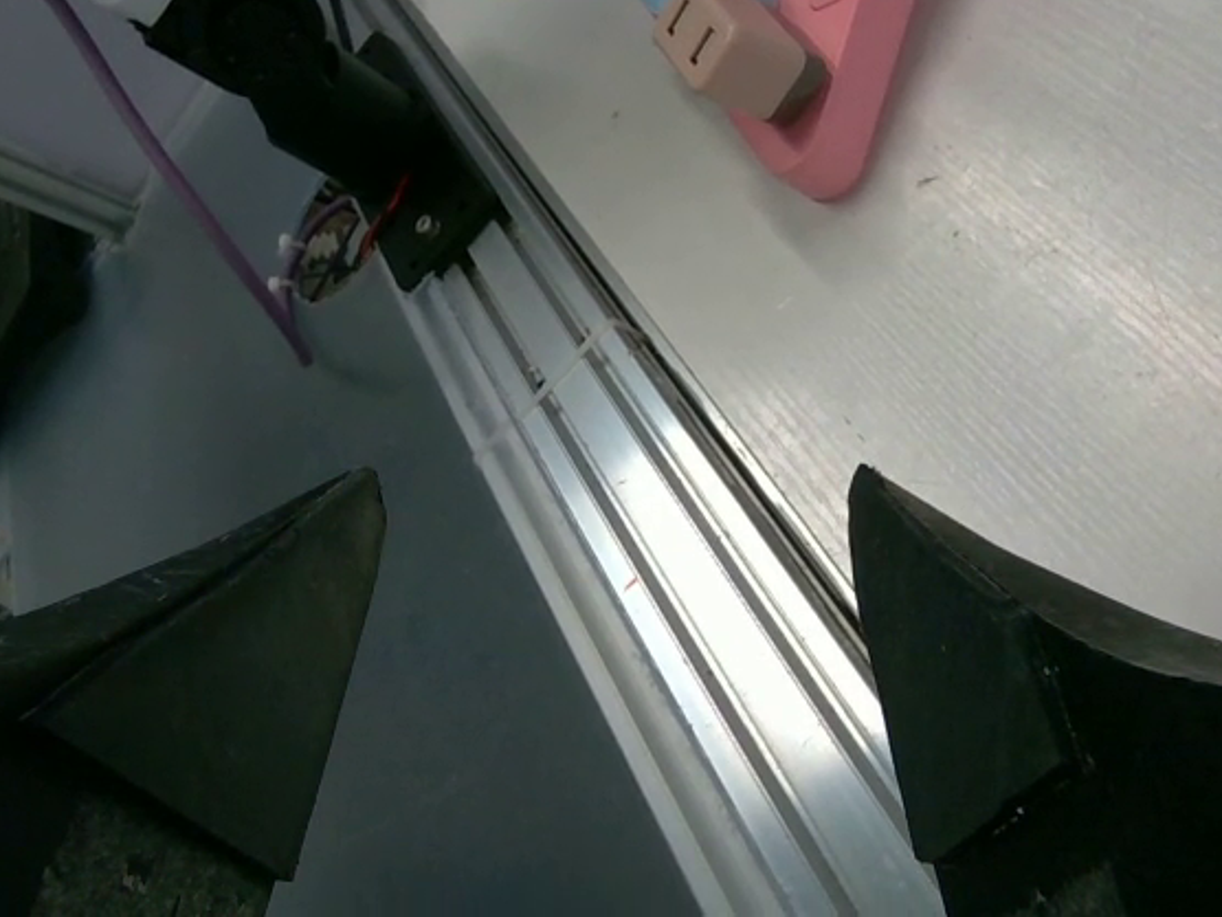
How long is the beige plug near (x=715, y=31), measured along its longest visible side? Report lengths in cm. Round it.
I'd say 6 cm.

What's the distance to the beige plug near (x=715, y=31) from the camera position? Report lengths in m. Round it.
I'd estimate 0.27 m.

